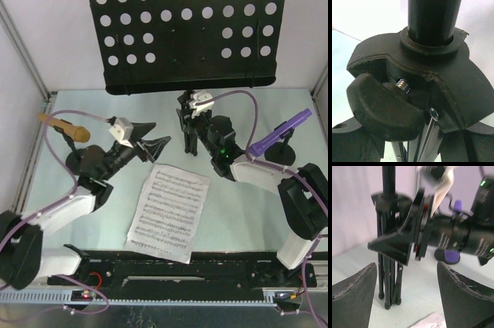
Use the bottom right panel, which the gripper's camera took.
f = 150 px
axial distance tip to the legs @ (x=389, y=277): 8 cm.
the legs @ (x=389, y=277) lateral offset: 4 cm to the left.
